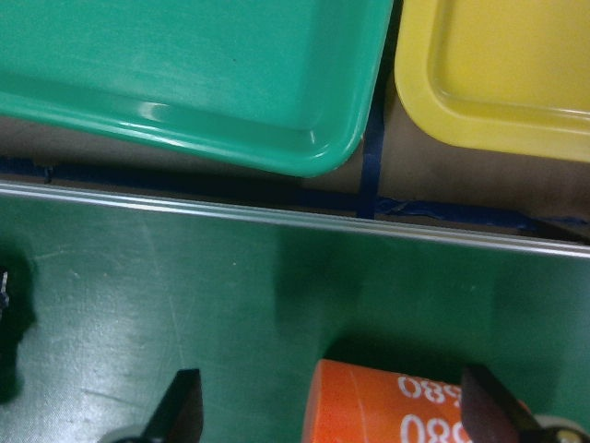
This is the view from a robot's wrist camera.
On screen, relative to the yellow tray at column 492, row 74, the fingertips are lower.
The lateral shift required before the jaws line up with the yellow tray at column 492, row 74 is 8.7 centimeters to the right.
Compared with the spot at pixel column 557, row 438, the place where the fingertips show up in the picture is higher.
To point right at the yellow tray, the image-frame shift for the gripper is up.
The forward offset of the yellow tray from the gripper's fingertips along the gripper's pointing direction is 7.1 centimeters.
